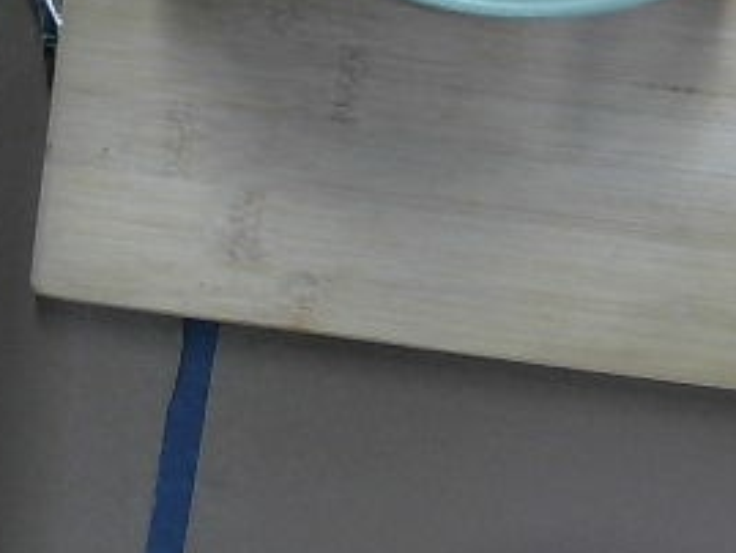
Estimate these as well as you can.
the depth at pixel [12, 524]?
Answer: 33.3 cm
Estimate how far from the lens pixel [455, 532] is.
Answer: 34.3 cm
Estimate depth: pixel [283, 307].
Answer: 31.8 cm
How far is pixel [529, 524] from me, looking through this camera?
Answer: 34.4 cm
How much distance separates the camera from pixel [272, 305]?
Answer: 31.7 cm
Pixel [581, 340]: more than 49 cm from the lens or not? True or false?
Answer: false
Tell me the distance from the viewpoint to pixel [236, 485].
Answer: 33.6 cm
